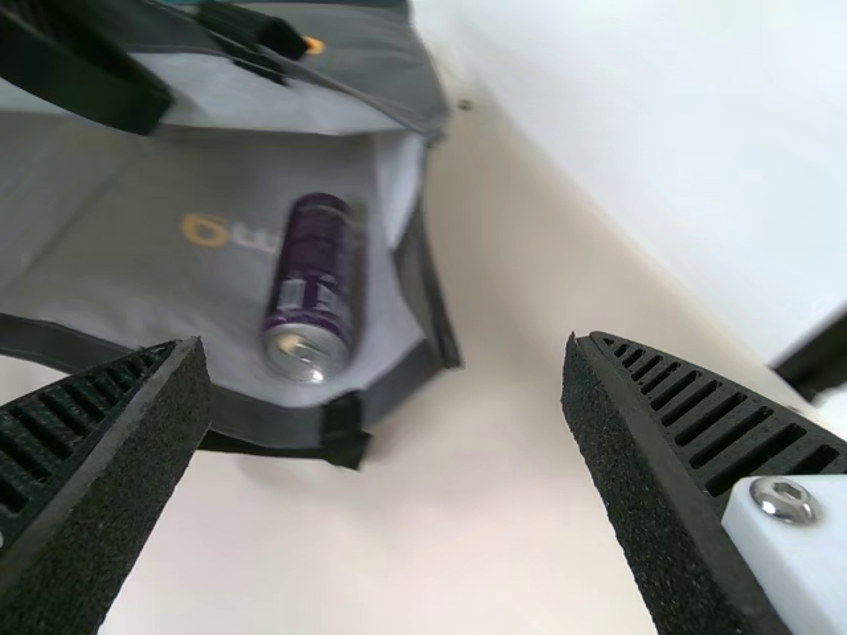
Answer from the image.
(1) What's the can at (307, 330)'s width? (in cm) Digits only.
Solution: 5.2
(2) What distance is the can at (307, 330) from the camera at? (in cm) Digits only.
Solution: 31.3
